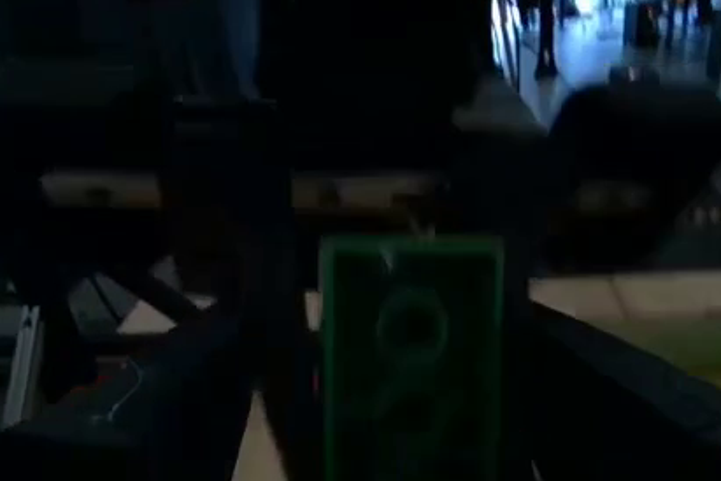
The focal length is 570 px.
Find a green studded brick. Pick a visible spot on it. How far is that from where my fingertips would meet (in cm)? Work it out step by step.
Where the fingertips would meet: at (383, 314), depth ≈ 10.9 cm
Green studded brick: at (411, 287), depth ≈ 9.5 cm
Ahead = object depth - fingertip depth = 9.5 - 10.9 = -1.4 cm
Right of the fingertips ≈ 0.3 cm
Down from the fingertips ≈ -0.7 cm
Total distance = √(ahead² + right² + down²) = √((-1.4)² + 0.3² + (-0.7)²) = 1.6 cm
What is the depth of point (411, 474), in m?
0.097
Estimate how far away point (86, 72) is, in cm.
13.8
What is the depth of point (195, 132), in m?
0.134
